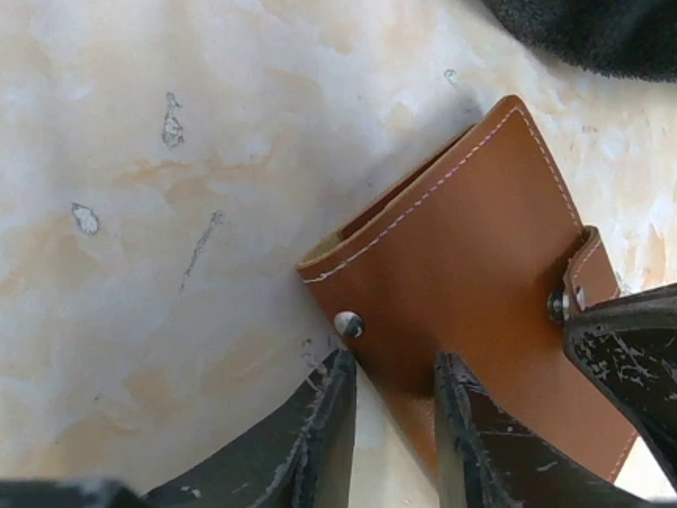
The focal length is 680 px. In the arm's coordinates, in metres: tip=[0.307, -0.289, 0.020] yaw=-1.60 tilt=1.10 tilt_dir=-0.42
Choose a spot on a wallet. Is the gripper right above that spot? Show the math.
Wallet: pixel (463, 264)
Where the gripper would land: (389, 369)
Gap right in the picture ≈ 0.018 m
Gap up in the picture ≈ 0.024 m
Picture right, in the arm's axes = (cos(yaw), sin(yaw)) = (cos(-1.60), sin(-1.60)) = (-0.029, -1.000)
Picture up, in the arm's axes = (-sin(yaw), cos(yaw)) = (1.000, -0.029)
Move = gap right × picture right + gap up × picture up = 0.018 × (-0.029, -1.000) + 0.024 × (1.000, -0.029) = (0.023, -0.019) m
Goal = tip + move = (0.307, -0.289) + (0.023, -0.019) = (0.330, -0.308) m
Length of the move = √(0.023² + (-0.019)²) = 0.030 m
Lined up (within 0.02 m)? 0.030 ≥ 0.02, so no
